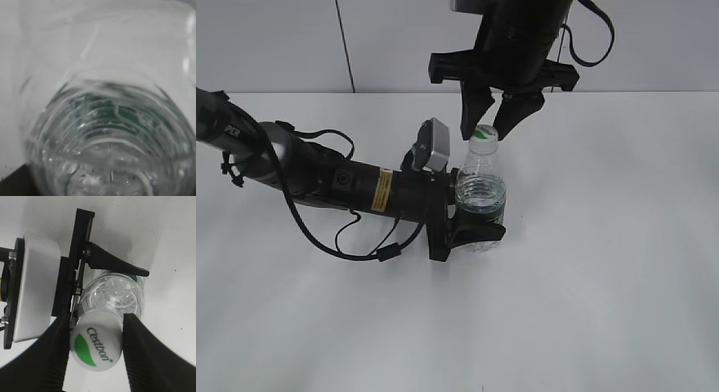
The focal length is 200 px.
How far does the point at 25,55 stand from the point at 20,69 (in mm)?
28

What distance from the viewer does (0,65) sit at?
258mm

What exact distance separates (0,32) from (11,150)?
0.744ft

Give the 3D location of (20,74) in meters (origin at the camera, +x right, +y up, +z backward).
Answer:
(-0.095, 0.030, -0.252)

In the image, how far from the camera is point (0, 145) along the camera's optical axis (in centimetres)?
17.2

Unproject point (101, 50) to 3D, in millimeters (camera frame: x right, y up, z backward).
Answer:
(6, 70, -293)

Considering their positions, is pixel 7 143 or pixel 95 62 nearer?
pixel 7 143

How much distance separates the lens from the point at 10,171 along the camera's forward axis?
15.6cm

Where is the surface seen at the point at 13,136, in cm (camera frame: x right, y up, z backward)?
(-7.3, -3.3, -18.0)

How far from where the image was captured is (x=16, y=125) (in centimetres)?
19.2

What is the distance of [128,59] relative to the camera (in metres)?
0.284

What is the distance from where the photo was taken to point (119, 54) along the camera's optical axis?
289mm

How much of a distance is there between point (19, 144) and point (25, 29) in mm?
206

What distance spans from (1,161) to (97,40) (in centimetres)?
21.1

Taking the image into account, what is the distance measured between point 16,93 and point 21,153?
0.085m

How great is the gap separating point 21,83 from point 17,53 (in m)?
0.060

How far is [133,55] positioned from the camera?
0.288 meters

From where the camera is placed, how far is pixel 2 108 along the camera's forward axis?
0.204m

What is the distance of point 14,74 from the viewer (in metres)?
0.250
